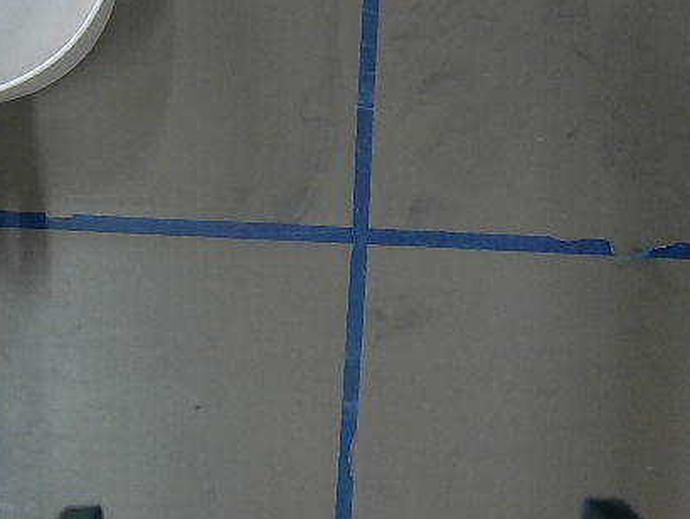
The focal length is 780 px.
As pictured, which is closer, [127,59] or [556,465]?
[127,59]

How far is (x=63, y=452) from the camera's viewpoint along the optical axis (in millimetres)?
467

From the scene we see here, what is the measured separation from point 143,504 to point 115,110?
9.47 inches

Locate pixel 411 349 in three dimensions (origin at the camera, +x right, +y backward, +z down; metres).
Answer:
(0.040, -0.481, 0.055)

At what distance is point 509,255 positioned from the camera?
482mm

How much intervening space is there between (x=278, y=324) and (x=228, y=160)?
104 mm

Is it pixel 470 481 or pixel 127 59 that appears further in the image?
pixel 470 481

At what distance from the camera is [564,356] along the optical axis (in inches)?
19.27

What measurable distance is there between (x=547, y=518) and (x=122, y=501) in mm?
262

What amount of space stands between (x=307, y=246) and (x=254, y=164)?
0.194ft

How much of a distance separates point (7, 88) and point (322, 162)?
182 mm

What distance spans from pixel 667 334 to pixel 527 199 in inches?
4.72

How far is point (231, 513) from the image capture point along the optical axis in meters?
0.479

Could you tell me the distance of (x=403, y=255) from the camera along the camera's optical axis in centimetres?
47.7

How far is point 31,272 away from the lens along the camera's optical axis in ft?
1.504

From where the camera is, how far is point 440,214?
47.7 cm

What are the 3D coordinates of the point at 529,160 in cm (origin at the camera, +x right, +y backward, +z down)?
(11.1, -47.9, -6.0)

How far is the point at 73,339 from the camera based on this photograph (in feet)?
1.520

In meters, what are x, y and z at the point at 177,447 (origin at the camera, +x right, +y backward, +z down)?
(-0.102, -0.474, 0.115)

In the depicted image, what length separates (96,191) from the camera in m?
0.459
